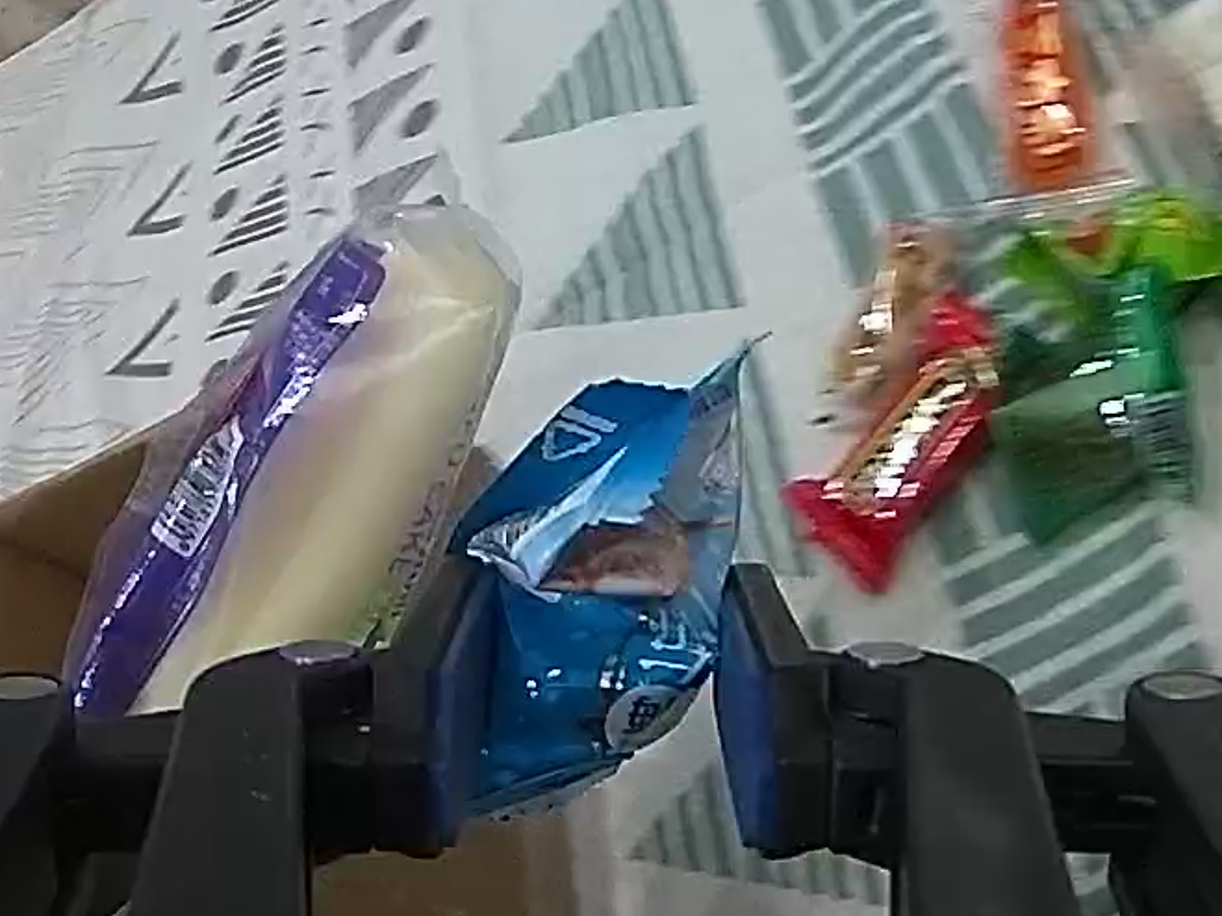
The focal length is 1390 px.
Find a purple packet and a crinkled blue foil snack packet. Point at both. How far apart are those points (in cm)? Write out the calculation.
Purple packet: at (203, 457), depth ≈ 18.0 cm
Crinkled blue foil snack packet: at (605, 531), depth ≈ 13.2 cm
Gap across the image ≈ 5.4 cm
Depth gap = 18.0 - 13.2 = 4.8 cm
Straight-line distance = sqrt(gap across the image^2 + depth gap^2) = sqrt(5.4^2 + 4.8^2) = 7.2 cm
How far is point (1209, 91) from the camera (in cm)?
30.2
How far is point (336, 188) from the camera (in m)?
0.54
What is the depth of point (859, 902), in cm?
28.8
